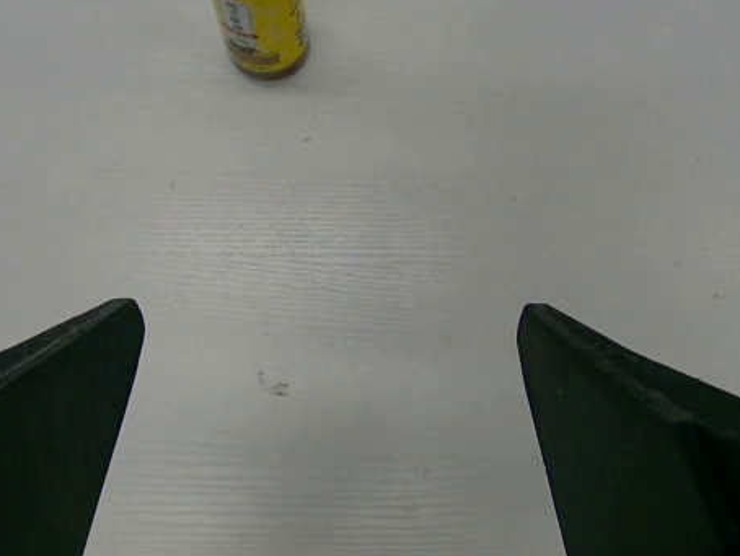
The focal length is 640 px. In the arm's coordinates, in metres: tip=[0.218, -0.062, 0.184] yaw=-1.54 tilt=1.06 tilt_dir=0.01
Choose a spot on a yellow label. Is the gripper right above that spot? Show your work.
Yellow label: at (259, 12)
Where the gripper would land: (329, 334)
Gap right in the picture ≈ -0.031 m
Gap up in the picture ≈ 0.133 m
Picture right, in the arm's axes = (cos(yaw), sin(yaw)) = (cos(-1.54), sin(-1.54)) = (0.031, -1.000)
Picture up, in the arm's axes = (-sin(yaw), cos(yaw)) = (1.000, 0.031)
Move = gap right × picture right + gap up × picture up = -0.031 × (0.031, -1.000) + 0.133 × (1.000, 0.031) = (0.132, 0.035) m
New position = tip + move = (0.218, -0.062) + (0.132, 0.035) = (0.350, -0.027) m
Length of the move = √(0.132² + 0.035²) = 0.137 m
Lined up (within 0.02 m)? 0.137 ≥ 0.02, so no
